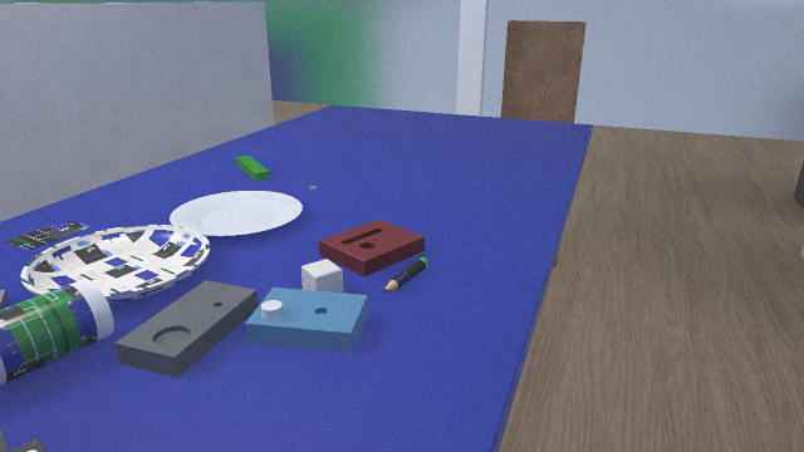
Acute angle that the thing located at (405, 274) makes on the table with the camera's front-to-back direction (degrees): 32
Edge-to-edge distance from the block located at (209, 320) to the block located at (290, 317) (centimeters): 1.5
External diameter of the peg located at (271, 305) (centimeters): 1.9
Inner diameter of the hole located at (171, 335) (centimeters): 3.1
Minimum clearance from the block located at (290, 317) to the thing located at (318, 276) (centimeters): 1.0
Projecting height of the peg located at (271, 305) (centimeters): 1.0
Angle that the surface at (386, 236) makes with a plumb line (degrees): 88
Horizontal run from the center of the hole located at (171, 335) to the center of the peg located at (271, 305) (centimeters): 8.8
